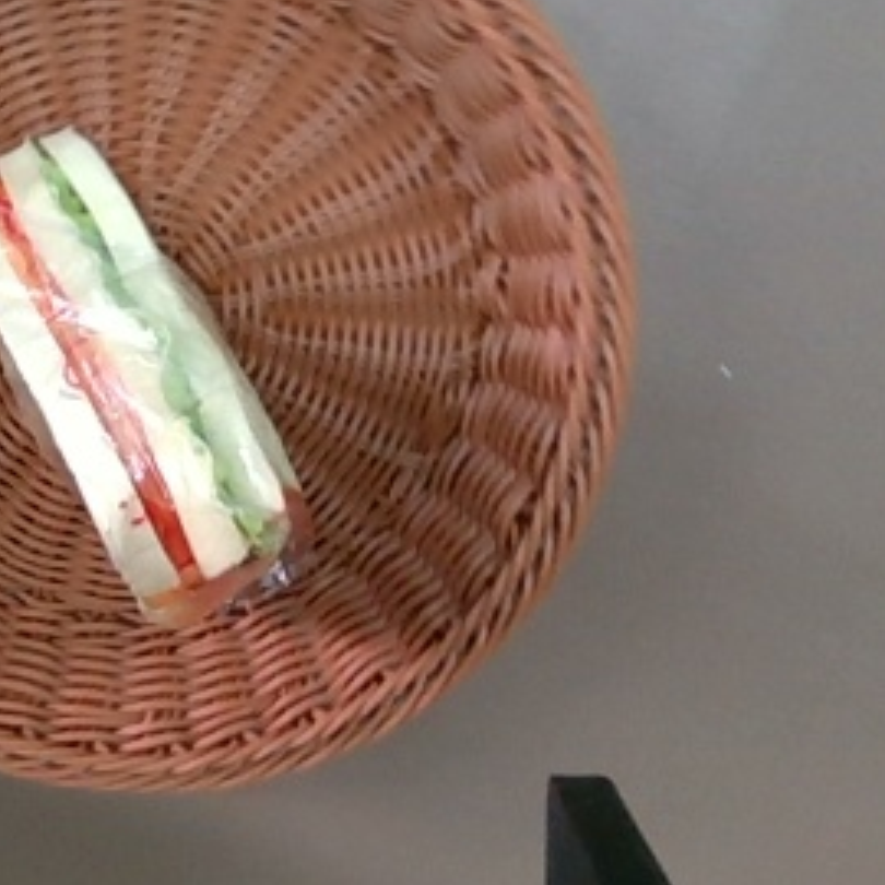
width of the sandwich more than 2.7 inches? Yes or no?
No
Which direction must the sandwich be moved, horizontally, to be centred in the photograph?
right
